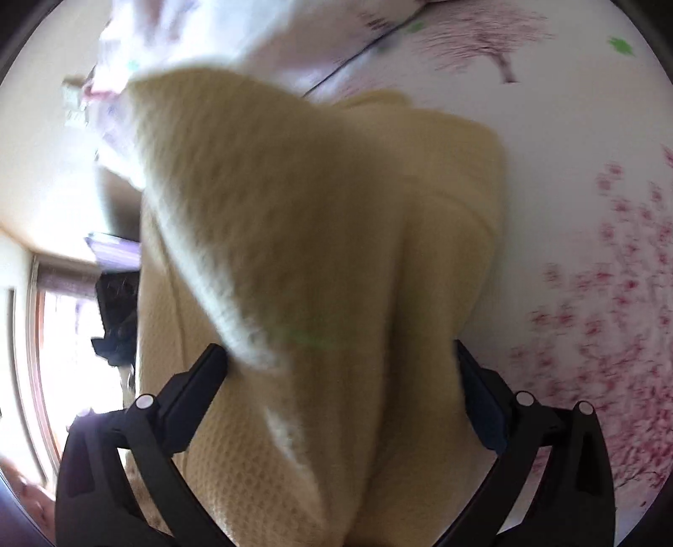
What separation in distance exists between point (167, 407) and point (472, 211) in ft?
0.45

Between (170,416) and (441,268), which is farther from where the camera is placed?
(441,268)

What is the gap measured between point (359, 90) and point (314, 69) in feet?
0.26

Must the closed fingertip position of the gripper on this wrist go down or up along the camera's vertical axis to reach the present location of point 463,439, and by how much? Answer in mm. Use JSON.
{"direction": "down", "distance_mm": 32}

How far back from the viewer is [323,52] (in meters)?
0.19

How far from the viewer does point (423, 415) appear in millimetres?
87

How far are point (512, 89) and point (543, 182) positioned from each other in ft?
0.21

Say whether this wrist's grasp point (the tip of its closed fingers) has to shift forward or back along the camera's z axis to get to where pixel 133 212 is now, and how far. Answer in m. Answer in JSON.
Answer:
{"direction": "forward", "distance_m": 0.703}

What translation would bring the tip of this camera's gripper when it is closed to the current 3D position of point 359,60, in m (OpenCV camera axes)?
(0.021, -0.253, 0.066)

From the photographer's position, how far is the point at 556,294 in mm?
80

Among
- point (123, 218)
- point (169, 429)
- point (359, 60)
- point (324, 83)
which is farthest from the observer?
point (123, 218)

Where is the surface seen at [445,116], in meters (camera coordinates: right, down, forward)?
(0.064, -0.094, 0.123)

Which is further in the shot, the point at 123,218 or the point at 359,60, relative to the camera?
the point at 123,218

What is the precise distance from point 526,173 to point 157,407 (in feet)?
0.58

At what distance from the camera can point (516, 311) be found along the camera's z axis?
0.305 ft

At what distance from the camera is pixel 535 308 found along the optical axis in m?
0.09

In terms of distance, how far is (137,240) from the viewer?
91.1cm

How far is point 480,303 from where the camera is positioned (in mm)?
106

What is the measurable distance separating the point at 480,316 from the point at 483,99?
124 millimetres

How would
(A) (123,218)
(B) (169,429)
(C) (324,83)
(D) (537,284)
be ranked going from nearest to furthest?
(B) (169,429) → (D) (537,284) → (C) (324,83) → (A) (123,218)

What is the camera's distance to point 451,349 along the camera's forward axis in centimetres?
9.0

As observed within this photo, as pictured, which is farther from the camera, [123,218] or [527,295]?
[123,218]

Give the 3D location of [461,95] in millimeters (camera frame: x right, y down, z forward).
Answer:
(78, -112, 119)

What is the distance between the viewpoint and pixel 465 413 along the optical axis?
3.29 inches

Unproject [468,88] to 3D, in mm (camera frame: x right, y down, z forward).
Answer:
(82, -117, 115)

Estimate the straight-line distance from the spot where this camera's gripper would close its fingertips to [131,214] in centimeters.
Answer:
118.1

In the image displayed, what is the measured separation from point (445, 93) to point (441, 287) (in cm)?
13.2
